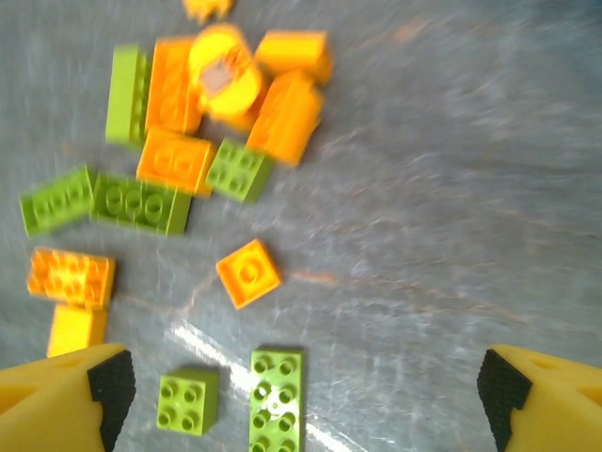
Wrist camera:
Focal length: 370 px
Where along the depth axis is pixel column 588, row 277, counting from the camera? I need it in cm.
19.9 centimetres
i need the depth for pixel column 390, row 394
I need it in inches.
8.5 inches
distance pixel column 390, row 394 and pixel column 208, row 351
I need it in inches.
4.7 inches
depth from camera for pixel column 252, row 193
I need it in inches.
9.3 inches
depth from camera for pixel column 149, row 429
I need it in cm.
24.8 centimetres
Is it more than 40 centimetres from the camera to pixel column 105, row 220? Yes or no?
No
